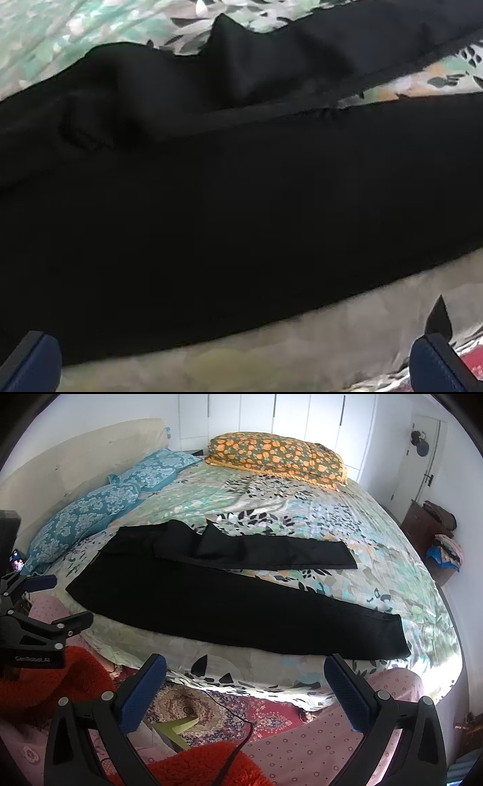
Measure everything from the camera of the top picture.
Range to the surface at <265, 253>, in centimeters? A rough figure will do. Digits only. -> 33
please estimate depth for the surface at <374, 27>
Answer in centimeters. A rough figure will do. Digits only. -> 49
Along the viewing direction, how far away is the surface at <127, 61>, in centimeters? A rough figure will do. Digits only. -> 44
